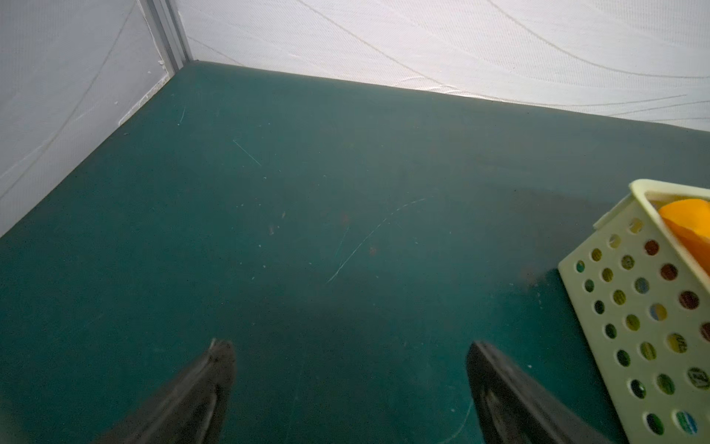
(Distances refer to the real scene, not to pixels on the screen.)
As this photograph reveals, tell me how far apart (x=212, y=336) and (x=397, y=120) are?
296 millimetres

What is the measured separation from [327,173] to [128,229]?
0.553ft

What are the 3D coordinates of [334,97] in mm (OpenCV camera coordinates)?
(-24, -155, 351)

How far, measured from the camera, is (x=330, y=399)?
0.142 metres

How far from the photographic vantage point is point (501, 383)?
77 mm

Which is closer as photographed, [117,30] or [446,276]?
[446,276]

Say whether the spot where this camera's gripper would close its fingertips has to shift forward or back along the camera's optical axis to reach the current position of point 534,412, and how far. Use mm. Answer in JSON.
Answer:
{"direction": "back", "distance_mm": 32}

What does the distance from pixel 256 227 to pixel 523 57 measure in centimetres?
41.7

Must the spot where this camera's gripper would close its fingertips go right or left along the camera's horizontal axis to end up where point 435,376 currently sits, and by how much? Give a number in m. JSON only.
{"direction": "right", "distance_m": 0.052}

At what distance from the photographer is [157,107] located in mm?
302

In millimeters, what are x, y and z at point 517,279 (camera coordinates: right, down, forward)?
(135, 49, 201)

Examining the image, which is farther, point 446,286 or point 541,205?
point 541,205

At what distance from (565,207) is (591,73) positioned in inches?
9.61

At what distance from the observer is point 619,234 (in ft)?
0.530

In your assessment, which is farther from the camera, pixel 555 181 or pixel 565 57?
pixel 565 57

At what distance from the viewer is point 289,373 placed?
148mm

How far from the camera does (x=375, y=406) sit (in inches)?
5.60

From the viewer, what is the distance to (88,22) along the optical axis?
26.2 cm

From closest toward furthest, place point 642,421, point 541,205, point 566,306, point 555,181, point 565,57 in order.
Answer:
point 642,421 < point 566,306 < point 541,205 < point 555,181 < point 565,57

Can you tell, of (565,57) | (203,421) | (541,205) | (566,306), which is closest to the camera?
(203,421)

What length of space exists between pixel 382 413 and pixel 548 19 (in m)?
0.455

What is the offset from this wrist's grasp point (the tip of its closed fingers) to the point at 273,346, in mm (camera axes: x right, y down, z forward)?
(-49, 26, 60)

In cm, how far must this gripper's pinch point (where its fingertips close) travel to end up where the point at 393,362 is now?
7.6

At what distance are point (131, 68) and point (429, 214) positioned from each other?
1.320ft

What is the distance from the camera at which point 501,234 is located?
227 millimetres

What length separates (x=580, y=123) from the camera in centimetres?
36.9

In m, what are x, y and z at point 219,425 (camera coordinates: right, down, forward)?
(-0.046, 0.070, 0.088)
